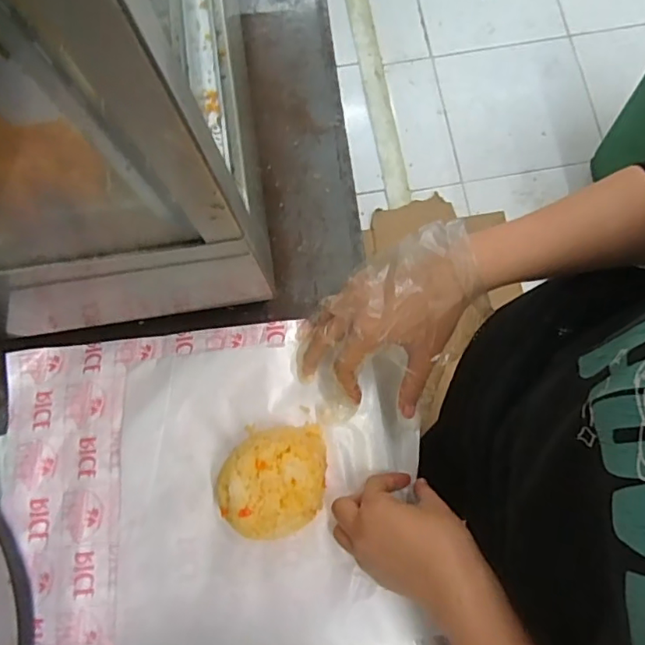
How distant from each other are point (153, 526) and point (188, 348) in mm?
155

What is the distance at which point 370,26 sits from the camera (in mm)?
1632

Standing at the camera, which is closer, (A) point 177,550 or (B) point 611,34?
(A) point 177,550

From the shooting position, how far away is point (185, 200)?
1.016 ft

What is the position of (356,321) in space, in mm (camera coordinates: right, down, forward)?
(27, -1, 418)

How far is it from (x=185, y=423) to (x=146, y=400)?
42mm

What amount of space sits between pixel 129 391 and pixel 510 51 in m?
1.582

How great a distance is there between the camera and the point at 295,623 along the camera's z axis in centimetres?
43.2

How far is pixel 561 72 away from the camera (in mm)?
1561

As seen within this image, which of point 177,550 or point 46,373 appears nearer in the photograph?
point 177,550

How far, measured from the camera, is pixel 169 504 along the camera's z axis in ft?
1.543

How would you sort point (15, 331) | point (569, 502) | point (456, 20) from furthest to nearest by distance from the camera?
point (456, 20), point (15, 331), point (569, 502)

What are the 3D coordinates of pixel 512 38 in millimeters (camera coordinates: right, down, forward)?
(579, -862, 1609)

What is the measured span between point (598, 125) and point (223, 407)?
1478mm

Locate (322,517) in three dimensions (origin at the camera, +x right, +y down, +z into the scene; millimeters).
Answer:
(1, 163, 453)

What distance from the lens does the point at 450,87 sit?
61.91 inches

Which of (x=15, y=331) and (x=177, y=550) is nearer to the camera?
(x=177, y=550)

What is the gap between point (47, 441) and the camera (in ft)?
1.638

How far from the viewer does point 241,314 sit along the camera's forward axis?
0.519 metres

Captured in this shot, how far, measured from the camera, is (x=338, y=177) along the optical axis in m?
0.553

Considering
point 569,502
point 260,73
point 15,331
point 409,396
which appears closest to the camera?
point 569,502

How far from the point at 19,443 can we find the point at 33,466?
0.027 meters

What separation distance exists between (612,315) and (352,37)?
59.62 inches
